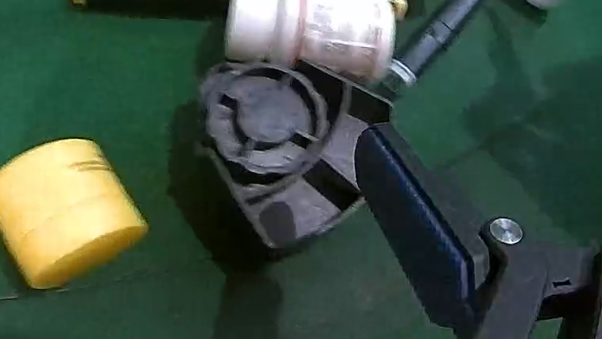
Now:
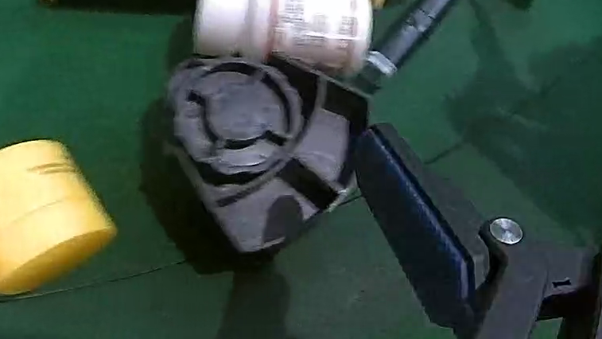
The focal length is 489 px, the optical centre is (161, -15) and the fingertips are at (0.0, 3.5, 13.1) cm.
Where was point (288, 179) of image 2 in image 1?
[312, 180]
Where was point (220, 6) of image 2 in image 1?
[250, 14]
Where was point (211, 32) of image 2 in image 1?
[240, 38]
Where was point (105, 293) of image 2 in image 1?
[131, 290]
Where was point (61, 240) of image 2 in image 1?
[96, 236]
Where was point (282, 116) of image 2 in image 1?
[309, 120]
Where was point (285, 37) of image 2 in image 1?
[313, 44]
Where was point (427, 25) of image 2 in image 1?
[446, 36]
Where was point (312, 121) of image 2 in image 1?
[336, 125]
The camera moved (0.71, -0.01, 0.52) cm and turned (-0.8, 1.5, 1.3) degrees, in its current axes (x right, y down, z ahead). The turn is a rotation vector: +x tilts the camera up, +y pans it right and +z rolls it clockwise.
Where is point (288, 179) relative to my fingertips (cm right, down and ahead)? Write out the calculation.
In image 1: (312, 180)
Lens distortion: too large to triangulate
Estimated depth ≈ 13.2 cm
Right of the camera ≈ 3.7 cm
Down from the camera ≈ 5.7 cm
From the fingertips = (right, down, depth) − fingertips = (3.7, 5.7, 13.2) − (0.0, 3.5, 13.1) = (3.7, 2.2, 0.1) cm
Between the fingers? no
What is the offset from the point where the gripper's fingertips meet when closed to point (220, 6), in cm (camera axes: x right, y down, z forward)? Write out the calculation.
In image 1: (250, 14)
Lens distortion: small
Corrected for the turn = (250, 14) rotated by (0.8, -1.5, -1.3) degrees = (237, 5)
Disparity in x = 237 − 220 = 17 px
Pixels from centre = 237 − 161 = 76 px
Depth = (focal length × move right − pixels from centre × move ahead) / disparity = (489 × 0.71 − 76 × 0.52) / 17 = (347.19 − 39.52) / 17 = 307.67 / 17 = 18.1 cm
Right of the camera = (x − centre x) × depth / focal length = (220 − 161) × 18.1 / 489 = 2.2 cm
Down from the camera = (y − centre y) × depth / focal length = (6 − (-15)) × 18.1 / 489 = 0.8 cm
From the fingertips = (right, down, depth) − fingertips = (2.2, 0.8, 18.1) − (0.0, 3.5, 13.1) = (2.2, -2.7, 5.0) cm
Between the fingers? no
